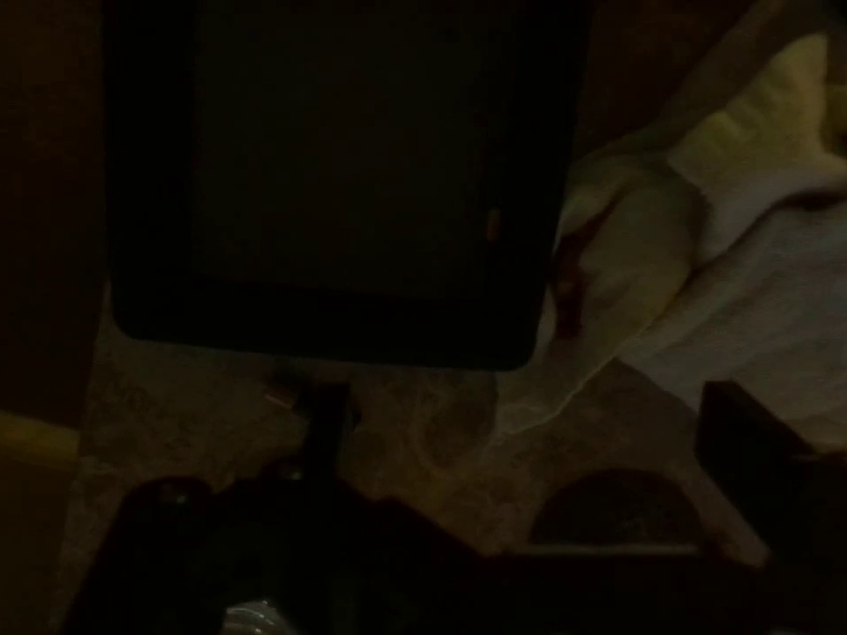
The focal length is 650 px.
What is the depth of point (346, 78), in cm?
27.6
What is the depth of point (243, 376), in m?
0.318
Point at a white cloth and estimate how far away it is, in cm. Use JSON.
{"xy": [800, 255], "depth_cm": 24.8}
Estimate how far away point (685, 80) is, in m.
0.279
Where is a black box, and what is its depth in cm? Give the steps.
Pixel: (332, 331)
Opposite edges: (107, 185), (564, 185)
Size in pixels = 564 - 107 = 457 px
Actual size ~ 17.3 cm
Distance = focal length * actual size / size in pixels = 650 * 17.3 / 457 = 24.6 cm
